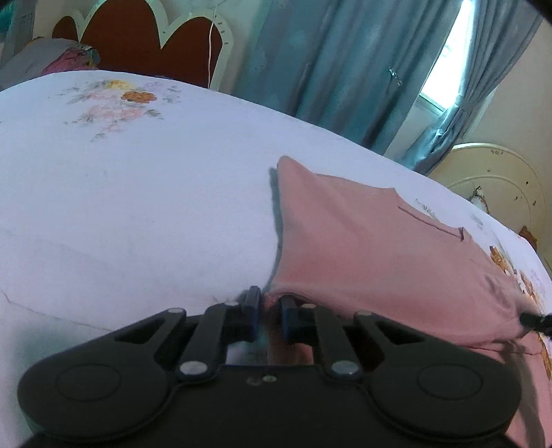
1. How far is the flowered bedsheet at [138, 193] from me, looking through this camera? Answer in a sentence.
The camera is 17.5 cm from the flowered bedsheet at [138, 193].
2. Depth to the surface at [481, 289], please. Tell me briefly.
Around 24.7 cm.
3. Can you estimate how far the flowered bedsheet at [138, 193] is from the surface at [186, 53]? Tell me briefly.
126.3 cm or so.
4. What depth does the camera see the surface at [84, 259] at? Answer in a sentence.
It's roughly 12.0 cm from the lens.
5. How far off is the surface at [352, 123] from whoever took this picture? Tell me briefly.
About 117.7 cm.
